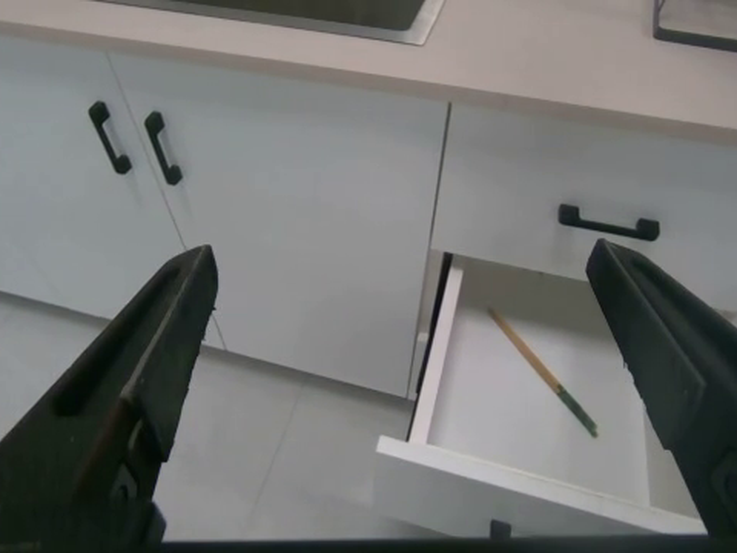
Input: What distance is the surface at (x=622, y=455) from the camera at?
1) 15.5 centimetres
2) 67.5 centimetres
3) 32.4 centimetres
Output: 2
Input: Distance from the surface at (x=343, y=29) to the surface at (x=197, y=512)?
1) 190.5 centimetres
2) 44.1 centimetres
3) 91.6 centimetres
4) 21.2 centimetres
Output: 3
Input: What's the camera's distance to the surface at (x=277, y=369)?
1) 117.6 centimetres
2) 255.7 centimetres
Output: 1
